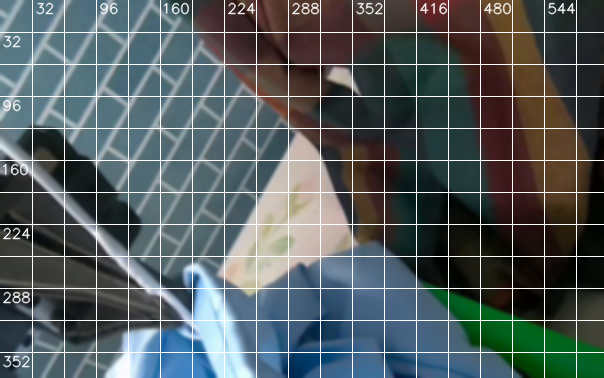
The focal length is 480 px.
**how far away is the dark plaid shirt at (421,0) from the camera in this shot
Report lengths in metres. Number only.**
0.307

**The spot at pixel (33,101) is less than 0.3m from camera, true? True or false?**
False

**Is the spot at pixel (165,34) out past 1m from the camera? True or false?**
False

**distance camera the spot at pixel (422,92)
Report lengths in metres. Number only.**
0.317

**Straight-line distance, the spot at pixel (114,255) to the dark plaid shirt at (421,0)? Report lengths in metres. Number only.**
0.227

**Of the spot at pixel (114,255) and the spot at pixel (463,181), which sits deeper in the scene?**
spot at pixel (463,181)

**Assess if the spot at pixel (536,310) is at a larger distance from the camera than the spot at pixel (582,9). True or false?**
True

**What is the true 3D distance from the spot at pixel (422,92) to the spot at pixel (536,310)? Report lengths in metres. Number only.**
0.154

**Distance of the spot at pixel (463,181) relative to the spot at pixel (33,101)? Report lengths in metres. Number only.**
0.568

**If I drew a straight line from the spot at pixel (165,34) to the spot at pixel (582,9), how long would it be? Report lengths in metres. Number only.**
0.572

